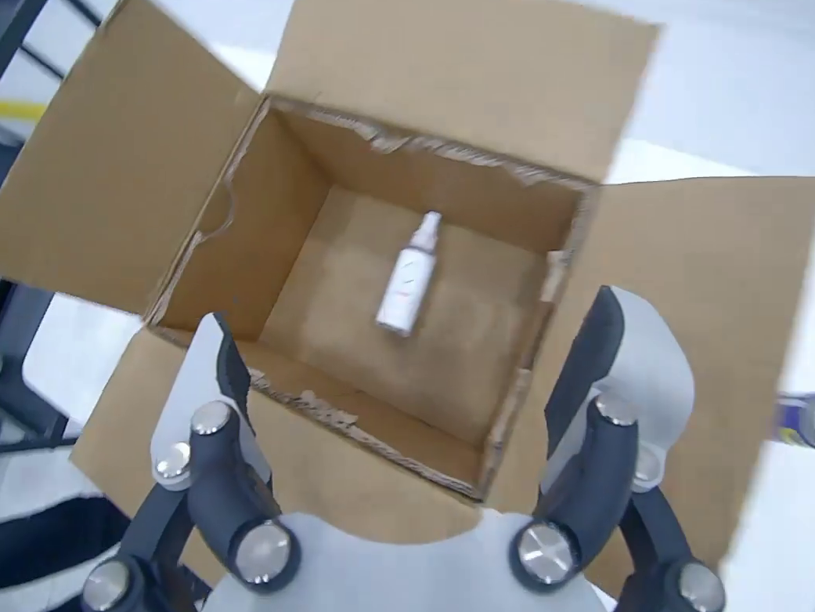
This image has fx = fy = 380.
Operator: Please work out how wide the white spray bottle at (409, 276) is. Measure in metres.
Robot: 0.042 m
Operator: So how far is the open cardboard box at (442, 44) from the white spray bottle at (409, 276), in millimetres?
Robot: 220 mm
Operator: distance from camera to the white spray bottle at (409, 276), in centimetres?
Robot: 40.6 cm
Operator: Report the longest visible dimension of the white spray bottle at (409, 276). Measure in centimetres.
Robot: 13.8 cm
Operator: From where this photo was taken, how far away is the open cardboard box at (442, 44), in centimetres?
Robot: 29.7 cm
